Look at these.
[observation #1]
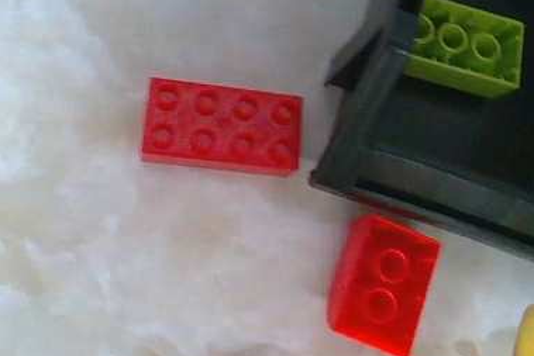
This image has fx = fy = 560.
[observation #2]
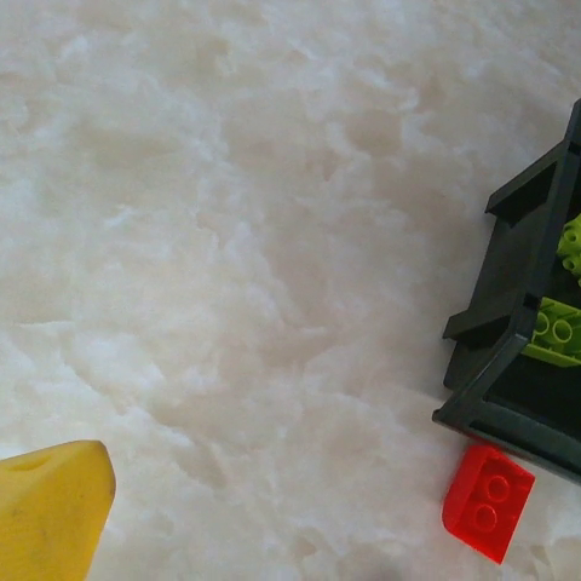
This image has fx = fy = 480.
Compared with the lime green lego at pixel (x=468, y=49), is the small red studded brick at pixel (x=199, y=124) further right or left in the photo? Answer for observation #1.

Left

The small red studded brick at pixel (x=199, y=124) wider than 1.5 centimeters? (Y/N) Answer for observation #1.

Y

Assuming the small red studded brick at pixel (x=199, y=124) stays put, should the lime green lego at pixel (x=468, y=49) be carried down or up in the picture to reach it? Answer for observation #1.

Down

